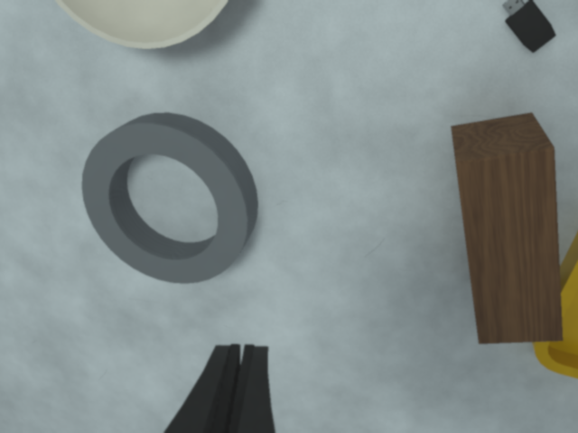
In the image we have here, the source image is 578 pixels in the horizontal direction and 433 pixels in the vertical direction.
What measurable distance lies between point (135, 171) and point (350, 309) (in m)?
0.178

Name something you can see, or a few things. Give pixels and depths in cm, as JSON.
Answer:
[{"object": "block", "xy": [510, 227], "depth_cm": 24.3}, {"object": "plug", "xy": [528, 23], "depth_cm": 24.9}]

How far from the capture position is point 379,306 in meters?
0.353

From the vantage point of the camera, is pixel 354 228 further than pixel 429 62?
Yes

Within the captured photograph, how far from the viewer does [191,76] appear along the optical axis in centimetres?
30.9

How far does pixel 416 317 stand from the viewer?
0.350 metres

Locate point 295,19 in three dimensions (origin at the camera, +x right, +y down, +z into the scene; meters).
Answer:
(0.004, -0.108, 0.279)

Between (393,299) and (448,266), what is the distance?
0.045 m

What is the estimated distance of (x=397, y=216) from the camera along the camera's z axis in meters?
0.319

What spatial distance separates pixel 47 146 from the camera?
35.8cm

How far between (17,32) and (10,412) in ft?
1.278

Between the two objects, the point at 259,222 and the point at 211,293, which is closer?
the point at 259,222

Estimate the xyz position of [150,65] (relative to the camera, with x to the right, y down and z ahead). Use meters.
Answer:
(-0.085, -0.092, 0.312)

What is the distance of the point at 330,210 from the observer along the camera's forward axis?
0.328m

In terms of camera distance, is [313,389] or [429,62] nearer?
[429,62]

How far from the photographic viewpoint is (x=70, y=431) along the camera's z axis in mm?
510

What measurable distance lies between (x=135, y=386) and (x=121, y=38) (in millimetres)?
311

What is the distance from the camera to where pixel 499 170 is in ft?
0.761
